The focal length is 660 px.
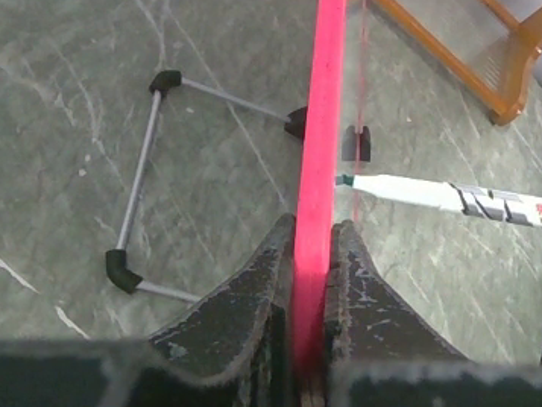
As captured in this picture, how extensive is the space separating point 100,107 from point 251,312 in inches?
13.50

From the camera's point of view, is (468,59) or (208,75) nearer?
(208,75)

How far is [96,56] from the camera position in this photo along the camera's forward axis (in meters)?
0.43

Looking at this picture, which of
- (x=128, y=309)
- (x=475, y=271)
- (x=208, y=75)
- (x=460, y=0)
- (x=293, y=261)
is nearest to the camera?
(x=293, y=261)

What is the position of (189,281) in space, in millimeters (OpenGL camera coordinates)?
(-46, -45, -395)

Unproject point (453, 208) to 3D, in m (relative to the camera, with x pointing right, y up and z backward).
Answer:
(0.060, -0.002, -0.209)

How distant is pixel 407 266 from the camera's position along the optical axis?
19.74 inches

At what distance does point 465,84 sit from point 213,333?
2.070ft

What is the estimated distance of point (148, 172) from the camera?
1.349 ft

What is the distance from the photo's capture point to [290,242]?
0.13 meters

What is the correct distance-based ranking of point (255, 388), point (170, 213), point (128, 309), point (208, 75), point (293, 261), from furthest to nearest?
point (208, 75) > point (170, 213) > point (128, 309) > point (293, 261) > point (255, 388)

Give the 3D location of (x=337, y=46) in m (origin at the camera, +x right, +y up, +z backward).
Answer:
(0.014, 0.033, -0.134)

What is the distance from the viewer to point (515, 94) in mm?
654

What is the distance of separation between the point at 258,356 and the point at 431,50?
60.8cm

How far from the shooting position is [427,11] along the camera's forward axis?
664 millimetres

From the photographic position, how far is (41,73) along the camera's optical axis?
0.40 meters

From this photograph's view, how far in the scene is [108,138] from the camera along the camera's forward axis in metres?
0.41

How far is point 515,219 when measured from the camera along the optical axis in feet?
0.68

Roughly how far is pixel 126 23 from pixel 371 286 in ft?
1.28

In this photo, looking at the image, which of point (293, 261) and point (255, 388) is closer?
point (255, 388)

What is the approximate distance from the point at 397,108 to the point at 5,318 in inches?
14.61

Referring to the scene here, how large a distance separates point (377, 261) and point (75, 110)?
0.23m

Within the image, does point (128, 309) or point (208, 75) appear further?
point (208, 75)
